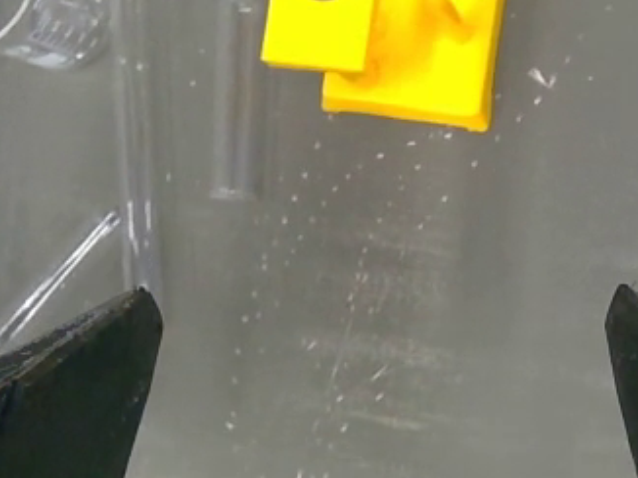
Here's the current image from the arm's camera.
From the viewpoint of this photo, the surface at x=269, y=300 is 14.8 inches away.
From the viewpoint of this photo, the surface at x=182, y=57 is 15.2 inches away.
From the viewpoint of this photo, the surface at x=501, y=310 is 13.6 inches away.
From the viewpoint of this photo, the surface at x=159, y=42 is 15.4 inches away.
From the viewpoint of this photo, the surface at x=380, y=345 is 14.2 inches away.
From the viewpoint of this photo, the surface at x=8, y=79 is 16.3 inches away.
